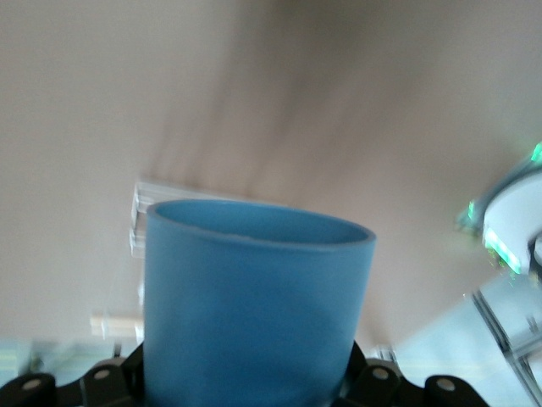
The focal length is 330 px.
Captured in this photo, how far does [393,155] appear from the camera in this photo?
1.526 ft

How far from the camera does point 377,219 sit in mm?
558

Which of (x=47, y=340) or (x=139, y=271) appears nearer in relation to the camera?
(x=139, y=271)

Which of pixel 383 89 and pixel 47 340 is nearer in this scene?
pixel 383 89

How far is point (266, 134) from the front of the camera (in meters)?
0.419

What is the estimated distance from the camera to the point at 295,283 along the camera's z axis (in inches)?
3.53

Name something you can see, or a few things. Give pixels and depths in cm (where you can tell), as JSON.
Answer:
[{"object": "light-blue cup", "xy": [254, 305], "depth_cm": 8.9}, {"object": "rack", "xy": [142, 214]}]

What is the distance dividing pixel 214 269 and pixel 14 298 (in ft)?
2.306

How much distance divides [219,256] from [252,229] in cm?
8.4

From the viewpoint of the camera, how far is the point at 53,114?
0.370 metres

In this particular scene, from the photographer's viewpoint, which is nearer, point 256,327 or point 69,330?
point 256,327

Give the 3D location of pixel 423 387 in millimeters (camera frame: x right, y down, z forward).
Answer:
(47, 57, 103)

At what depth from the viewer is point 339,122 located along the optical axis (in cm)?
41.9

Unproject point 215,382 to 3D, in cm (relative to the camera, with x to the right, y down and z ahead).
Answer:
(-1.7, 5.1, 9.4)

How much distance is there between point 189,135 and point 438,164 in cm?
35.9

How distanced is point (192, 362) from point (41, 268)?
0.587 m

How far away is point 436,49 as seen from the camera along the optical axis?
0.366 meters

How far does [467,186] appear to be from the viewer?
0.524m
